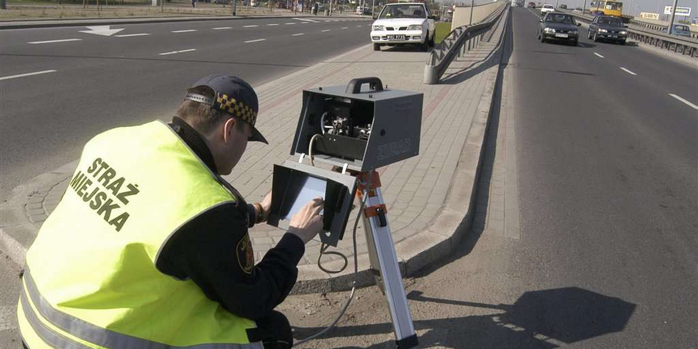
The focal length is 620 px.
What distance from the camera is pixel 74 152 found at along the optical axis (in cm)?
699

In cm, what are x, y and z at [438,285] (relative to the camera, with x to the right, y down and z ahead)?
(62, 78, 432)

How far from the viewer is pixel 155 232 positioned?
1.75 metres

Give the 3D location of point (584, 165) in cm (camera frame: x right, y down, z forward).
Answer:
(309, -12, 812)

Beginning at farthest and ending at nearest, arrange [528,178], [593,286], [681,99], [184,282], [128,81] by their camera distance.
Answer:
[681,99] > [128,81] > [528,178] > [593,286] > [184,282]

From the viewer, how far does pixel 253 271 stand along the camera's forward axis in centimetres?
204

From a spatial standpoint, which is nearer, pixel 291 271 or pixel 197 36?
pixel 291 271

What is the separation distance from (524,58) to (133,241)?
75.9ft

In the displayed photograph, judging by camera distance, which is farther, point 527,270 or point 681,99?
point 681,99

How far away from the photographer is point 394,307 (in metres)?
3.12

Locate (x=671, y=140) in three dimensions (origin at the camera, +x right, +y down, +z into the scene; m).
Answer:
(5.34, -0.56, 10.25)

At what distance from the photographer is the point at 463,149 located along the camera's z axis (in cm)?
787

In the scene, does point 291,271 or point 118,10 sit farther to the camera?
point 118,10

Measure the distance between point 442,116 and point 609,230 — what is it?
4.81 meters

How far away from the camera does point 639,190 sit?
281 inches

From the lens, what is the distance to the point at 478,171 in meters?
7.14

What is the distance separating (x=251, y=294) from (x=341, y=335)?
5.77 ft

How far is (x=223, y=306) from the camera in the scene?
199 cm

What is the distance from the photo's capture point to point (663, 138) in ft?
34.1

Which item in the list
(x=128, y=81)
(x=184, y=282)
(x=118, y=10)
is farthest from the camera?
(x=118, y=10)

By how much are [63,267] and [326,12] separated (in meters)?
69.7

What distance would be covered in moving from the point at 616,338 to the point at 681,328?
0.53 m

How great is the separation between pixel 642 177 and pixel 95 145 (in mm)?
7258
